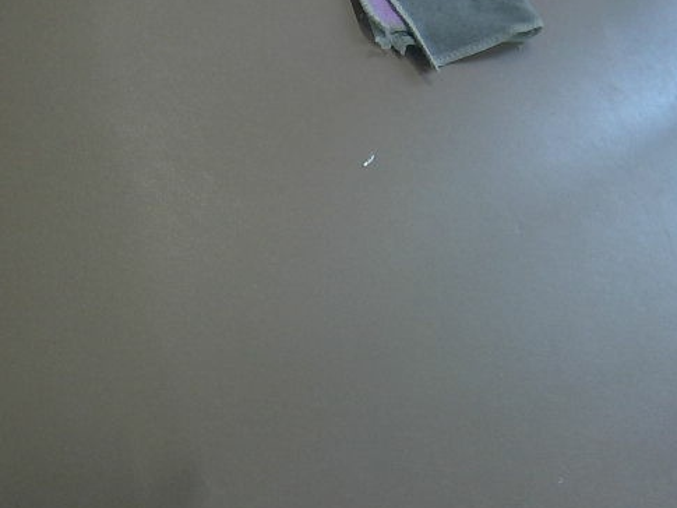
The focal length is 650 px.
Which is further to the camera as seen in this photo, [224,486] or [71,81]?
[71,81]

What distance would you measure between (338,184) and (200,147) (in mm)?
71

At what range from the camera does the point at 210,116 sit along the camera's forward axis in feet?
1.009

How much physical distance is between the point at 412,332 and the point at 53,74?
198 millimetres

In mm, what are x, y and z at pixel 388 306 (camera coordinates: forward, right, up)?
(308, 24, -25)

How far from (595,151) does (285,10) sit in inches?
8.54

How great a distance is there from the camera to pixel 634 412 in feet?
1.148

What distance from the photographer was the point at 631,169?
0.440m

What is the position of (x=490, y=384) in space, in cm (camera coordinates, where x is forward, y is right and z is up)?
(31.6, 7.3, -6.3)

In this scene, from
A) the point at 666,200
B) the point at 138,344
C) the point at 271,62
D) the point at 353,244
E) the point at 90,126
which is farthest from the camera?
the point at 666,200

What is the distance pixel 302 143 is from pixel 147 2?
0.334ft

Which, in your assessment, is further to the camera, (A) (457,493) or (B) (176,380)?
(A) (457,493)

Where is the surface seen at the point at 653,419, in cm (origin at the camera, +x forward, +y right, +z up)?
(35.4, 16.9, -8.9)

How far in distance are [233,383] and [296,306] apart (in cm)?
4.7

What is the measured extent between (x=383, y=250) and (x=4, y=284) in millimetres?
170

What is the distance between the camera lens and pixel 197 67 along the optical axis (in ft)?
1.038

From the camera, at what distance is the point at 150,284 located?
10.24 inches

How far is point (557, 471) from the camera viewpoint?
12.29 inches

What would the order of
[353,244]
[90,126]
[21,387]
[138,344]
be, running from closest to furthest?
[21,387] → [138,344] → [90,126] → [353,244]

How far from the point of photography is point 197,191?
0.288 meters

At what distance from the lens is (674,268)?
0.417 m

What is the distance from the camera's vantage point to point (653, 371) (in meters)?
0.370

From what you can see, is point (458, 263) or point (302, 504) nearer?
point (302, 504)
